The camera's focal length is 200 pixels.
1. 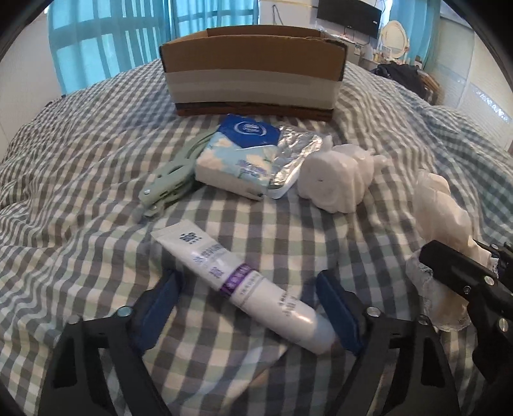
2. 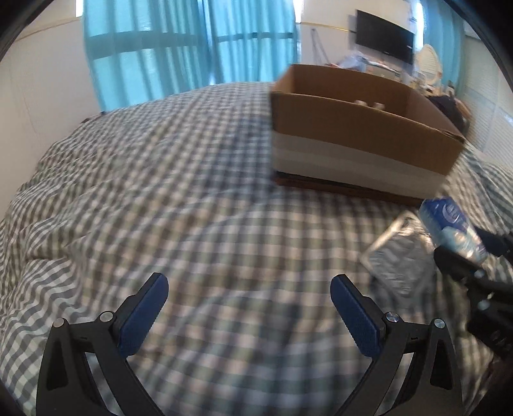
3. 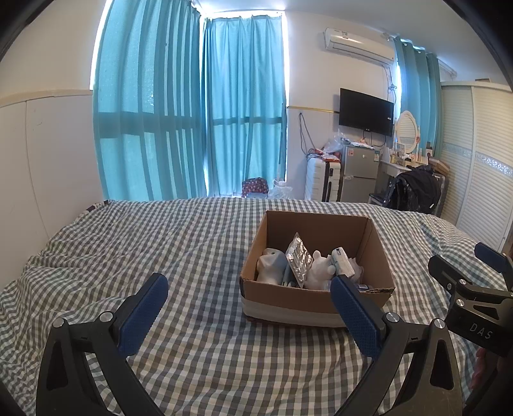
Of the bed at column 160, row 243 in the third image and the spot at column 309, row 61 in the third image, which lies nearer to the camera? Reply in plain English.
The bed at column 160, row 243 in the third image, I think.
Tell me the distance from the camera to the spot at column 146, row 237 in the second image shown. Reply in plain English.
Somewhere near 16.0 cm.
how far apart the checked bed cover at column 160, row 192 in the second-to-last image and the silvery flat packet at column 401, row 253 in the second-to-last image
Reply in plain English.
roughly 24.6 cm
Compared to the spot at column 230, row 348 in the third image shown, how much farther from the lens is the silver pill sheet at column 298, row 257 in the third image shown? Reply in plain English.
The silver pill sheet at column 298, row 257 in the third image shown sits 7.6 cm further back.
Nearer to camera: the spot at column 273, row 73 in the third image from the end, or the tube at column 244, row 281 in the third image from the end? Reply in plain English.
The tube at column 244, row 281 in the third image from the end is closest.
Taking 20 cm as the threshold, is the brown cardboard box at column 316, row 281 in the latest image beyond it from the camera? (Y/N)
Y.
